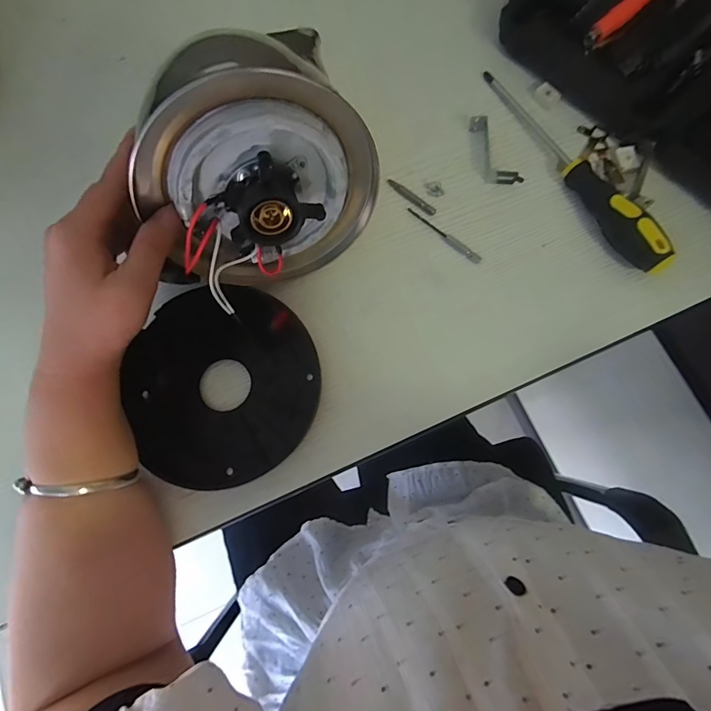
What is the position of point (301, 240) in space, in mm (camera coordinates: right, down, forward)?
(-37, -82, 294)

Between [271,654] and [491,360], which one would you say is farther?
[271,654]

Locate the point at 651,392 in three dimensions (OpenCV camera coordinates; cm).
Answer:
(36.5, 4.5, 50.6)

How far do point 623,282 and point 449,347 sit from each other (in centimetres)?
14.9

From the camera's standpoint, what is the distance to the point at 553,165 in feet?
1.12

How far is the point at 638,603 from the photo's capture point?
21.2 cm

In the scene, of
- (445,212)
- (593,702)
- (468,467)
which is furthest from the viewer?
(468,467)

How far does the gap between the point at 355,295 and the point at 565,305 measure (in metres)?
0.16

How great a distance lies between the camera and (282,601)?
1.433 feet

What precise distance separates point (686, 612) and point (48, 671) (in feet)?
1.09

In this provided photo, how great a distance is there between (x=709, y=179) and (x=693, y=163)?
0.02 meters

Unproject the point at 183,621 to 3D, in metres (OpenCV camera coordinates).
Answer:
(-0.258, 0.400, 0.648)

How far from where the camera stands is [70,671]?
0.781 ft

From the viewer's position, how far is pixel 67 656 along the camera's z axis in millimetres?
237

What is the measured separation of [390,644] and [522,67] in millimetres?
443

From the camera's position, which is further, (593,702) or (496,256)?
(496,256)

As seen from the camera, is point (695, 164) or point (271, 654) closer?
point (695, 164)

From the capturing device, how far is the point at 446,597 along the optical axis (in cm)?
22.7

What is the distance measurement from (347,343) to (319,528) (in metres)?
0.28

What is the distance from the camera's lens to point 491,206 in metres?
0.34

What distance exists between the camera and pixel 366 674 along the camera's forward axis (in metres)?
0.20

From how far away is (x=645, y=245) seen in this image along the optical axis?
29.9 centimetres

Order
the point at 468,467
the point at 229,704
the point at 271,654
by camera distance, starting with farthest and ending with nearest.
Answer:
the point at 468,467 > the point at 271,654 > the point at 229,704
